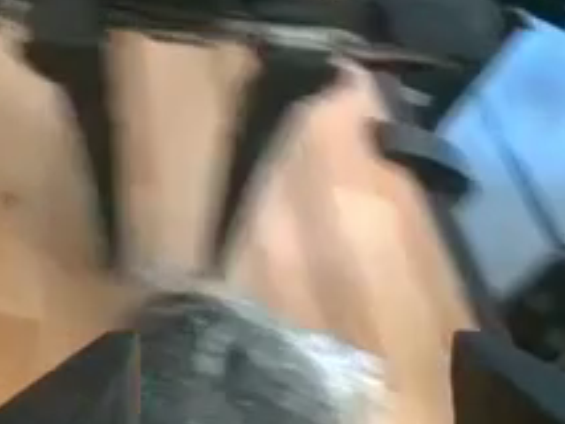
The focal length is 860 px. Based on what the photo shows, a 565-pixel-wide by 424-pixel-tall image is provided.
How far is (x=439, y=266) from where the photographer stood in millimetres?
386

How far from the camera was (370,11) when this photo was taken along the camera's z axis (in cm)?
26.6

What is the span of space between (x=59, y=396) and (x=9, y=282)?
183 mm

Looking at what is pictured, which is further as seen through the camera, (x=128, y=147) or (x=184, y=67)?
(x=184, y=67)

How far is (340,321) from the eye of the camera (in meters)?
0.322

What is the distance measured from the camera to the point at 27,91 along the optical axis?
325mm

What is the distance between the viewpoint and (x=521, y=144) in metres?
2.779

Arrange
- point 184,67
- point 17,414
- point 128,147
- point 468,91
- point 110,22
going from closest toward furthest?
point 17,414, point 110,22, point 128,147, point 184,67, point 468,91

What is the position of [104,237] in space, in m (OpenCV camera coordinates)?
(-0.058, 0.008, 0.275)

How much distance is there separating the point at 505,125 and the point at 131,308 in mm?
2673

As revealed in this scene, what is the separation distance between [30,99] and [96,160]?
0.249 ft

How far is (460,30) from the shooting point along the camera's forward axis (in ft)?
0.863

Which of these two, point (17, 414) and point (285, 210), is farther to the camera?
point (285, 210)

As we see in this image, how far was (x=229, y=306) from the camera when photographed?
0.952 feet

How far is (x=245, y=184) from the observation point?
0.274 meters

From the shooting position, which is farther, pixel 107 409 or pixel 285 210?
pixel 285 210

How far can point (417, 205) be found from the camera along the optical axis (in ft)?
1.357

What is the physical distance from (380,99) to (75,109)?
0.826 feet

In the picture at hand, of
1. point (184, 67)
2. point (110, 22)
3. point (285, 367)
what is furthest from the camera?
point (184, 67)

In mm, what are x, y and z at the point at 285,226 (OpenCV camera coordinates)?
(0, 6, 347)

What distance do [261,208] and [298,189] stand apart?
0.029 meters

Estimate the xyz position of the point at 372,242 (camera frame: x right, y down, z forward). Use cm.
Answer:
(3.8, 1.3, 37.1)

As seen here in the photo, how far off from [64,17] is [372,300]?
16.4cm
